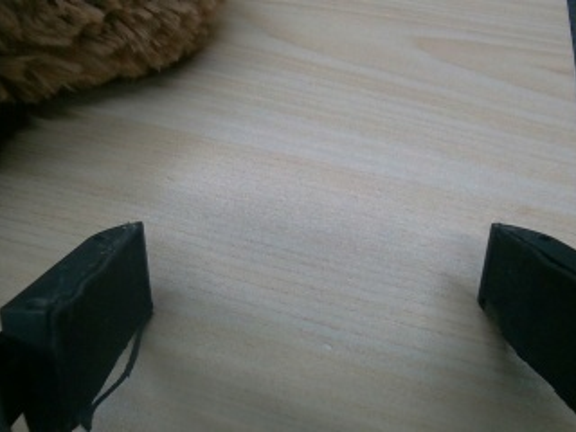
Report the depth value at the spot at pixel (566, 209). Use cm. 13.9cm or so.
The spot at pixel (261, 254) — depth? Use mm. That's 133mm.
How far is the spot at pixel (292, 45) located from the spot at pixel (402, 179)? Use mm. Best guess: 84mm.
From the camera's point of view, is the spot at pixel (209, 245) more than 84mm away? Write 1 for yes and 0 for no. 1
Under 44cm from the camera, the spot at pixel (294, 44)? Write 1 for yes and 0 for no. 1
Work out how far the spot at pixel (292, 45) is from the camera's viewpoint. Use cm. 18.1cm from the camera.
